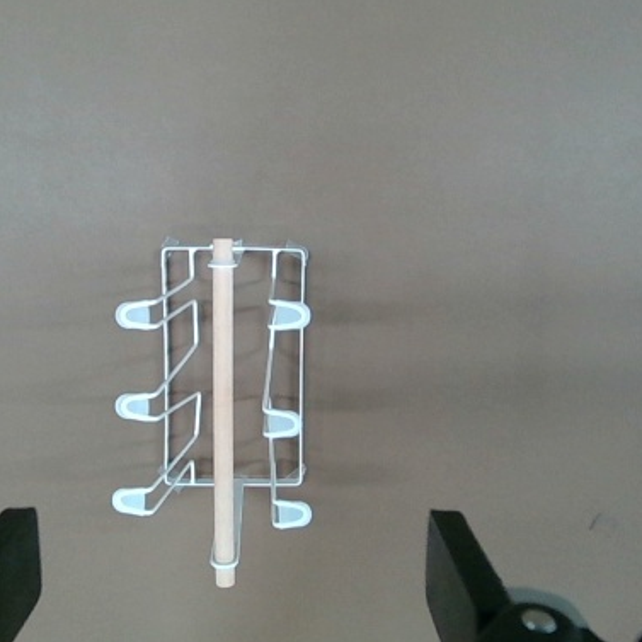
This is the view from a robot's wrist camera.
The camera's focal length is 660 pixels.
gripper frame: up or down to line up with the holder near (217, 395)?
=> down
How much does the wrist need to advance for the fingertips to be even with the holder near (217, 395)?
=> 28.8 cm
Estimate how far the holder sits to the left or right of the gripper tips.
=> left by 2.9 cm
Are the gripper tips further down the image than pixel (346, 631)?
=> no
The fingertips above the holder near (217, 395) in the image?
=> no
